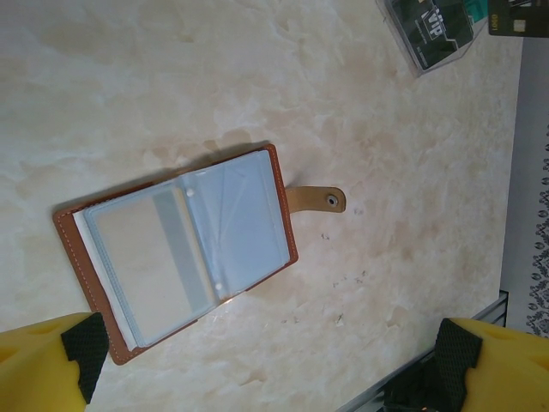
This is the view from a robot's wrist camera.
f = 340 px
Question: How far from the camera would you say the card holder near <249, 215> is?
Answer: 25.1 centimeters

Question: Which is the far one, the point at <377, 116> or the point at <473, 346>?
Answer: the point at <377, 116>

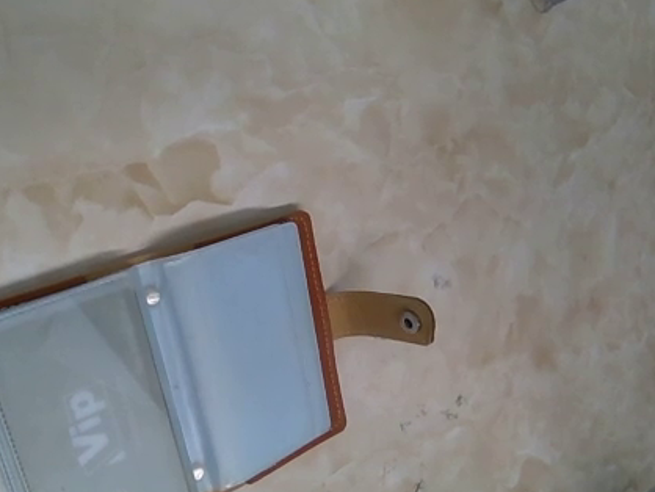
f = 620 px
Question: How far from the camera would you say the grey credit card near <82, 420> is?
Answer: 19.5 centimeters

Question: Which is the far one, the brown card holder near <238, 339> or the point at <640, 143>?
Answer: the point at <640, 143>

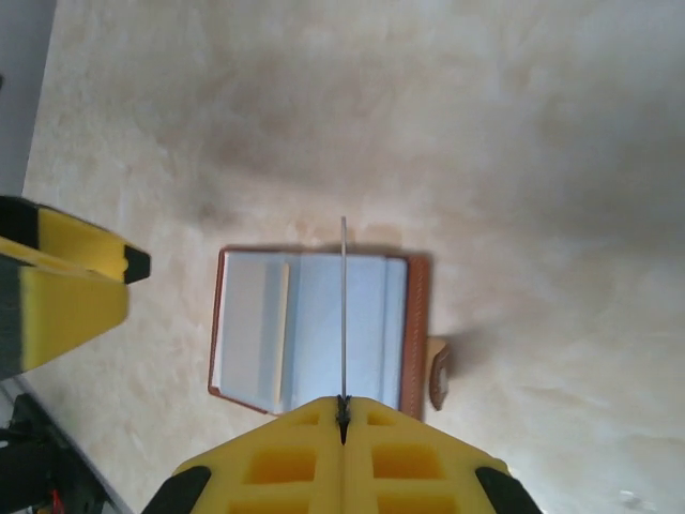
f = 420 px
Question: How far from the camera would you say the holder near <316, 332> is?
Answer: 23.9 centimeters

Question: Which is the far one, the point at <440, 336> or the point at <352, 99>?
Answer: the point at <352, 99>

